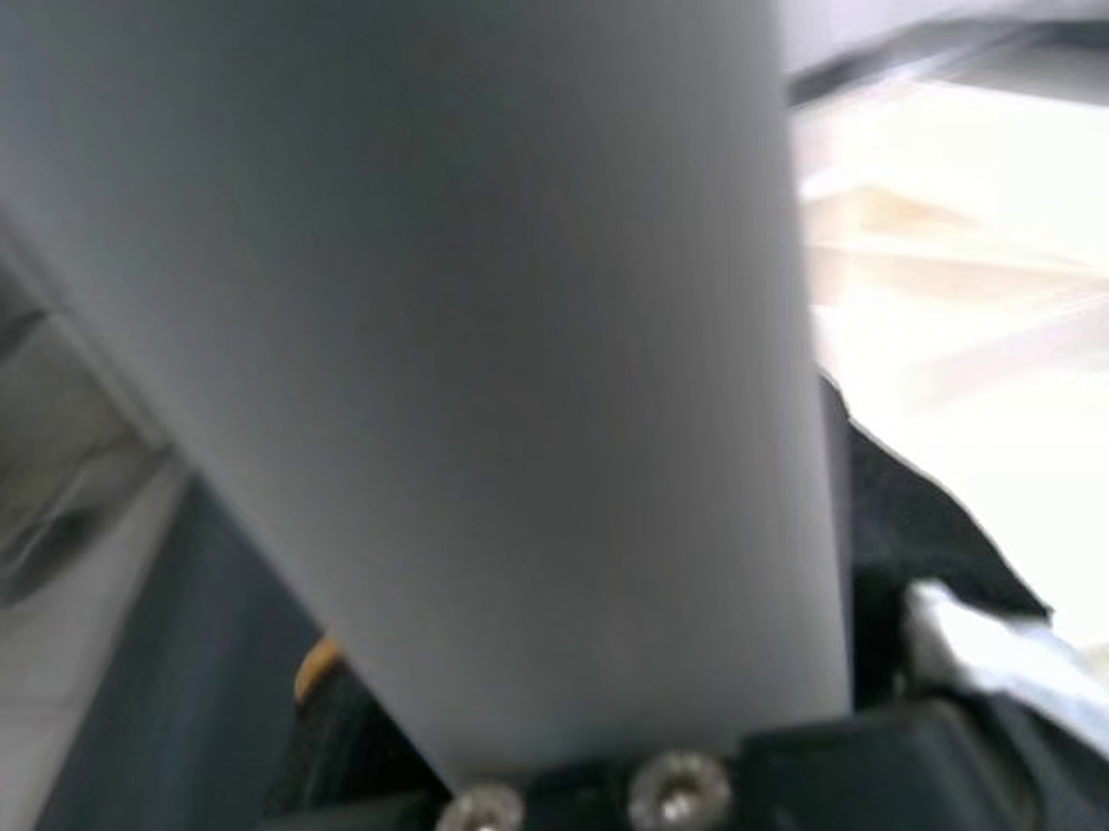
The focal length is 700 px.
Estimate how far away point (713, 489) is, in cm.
6.2
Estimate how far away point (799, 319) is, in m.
0.063
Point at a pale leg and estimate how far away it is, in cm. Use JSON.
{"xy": [518, 348], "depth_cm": 5.2}
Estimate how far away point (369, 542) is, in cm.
6.2
